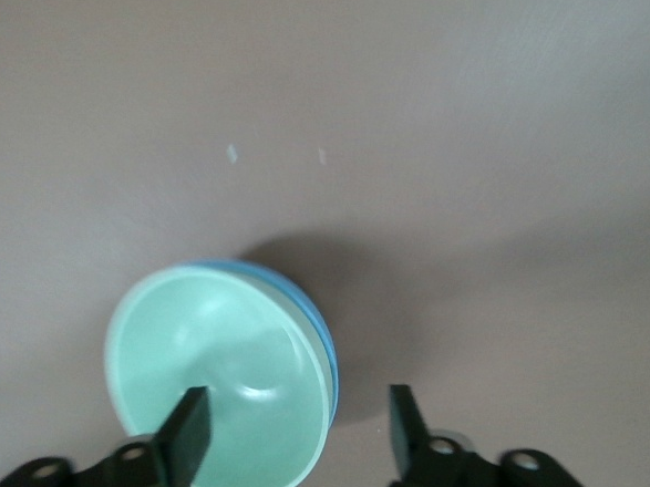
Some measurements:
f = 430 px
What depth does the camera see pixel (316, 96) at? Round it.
0.25 m.
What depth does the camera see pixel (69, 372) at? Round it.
0.30 m.
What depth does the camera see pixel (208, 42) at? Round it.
0.25 m.
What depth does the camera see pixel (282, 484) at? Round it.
0.20 m.
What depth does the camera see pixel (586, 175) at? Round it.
0.23 m.
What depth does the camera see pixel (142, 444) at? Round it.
0.11 m.
